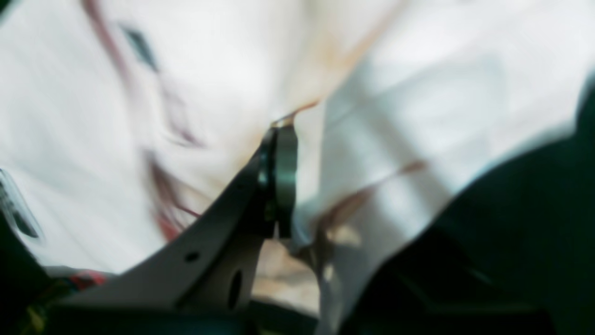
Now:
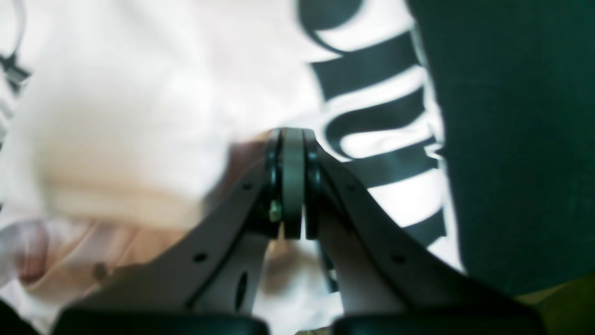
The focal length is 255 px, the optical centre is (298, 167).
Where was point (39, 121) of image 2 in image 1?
out of view
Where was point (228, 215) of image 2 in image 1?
on the gripper
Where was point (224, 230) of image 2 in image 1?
on the gripper
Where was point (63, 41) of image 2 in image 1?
out of view
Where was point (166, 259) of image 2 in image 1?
on the gripper
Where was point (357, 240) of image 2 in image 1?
on the gripper
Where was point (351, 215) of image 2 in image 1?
on the gripper
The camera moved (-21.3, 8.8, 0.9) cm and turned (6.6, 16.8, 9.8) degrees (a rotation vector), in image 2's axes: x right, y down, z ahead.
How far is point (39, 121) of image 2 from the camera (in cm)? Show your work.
Match in image 1: out of view, so can't triangulate
Estimated depth ≈ 11.0 cm
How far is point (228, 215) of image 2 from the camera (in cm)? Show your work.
Match in image 1: it moves with the camera, so can't triangulate
Estimated depth ≈ 7.2 cm
